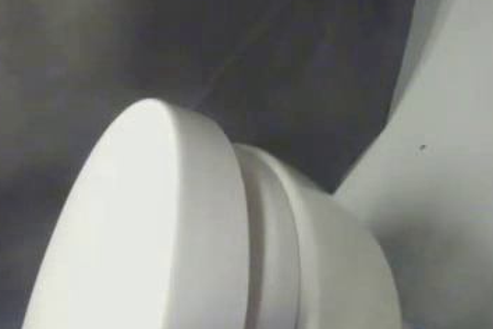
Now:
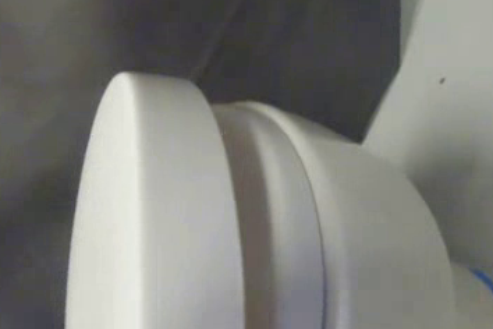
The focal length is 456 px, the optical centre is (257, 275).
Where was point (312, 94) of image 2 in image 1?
[297, 141]
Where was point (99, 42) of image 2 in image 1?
[112, 49]
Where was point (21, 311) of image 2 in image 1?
out of view
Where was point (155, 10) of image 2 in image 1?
[173, 30]
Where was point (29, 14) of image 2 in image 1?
[55, 9]
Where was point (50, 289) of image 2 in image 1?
[5, 279]
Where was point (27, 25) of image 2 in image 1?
[50, 19]
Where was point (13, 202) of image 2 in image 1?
out of view
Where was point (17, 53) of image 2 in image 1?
[33, 45]
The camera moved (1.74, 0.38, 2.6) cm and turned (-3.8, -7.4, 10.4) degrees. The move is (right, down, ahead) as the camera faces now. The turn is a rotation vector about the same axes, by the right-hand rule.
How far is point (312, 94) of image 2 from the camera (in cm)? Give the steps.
Match in image 1: (297, 141)
Lens distortion: too large to triangulate
Depth by eye ≈ 66.9 cm
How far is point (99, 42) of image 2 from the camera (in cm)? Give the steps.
Match in image 1: (112, 49)
Lens distortion: too large to triangulate
Depth by eye ≈ 50.3 cm
